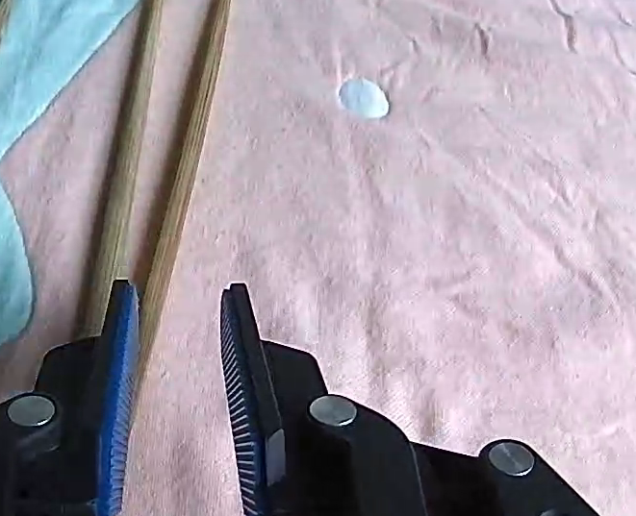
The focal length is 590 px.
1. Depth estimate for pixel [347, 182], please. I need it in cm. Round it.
19
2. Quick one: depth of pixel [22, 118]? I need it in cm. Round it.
19
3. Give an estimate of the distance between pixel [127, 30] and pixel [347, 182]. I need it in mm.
116
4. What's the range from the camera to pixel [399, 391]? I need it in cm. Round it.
16
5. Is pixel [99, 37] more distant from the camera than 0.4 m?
no
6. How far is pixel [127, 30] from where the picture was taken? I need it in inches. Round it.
9
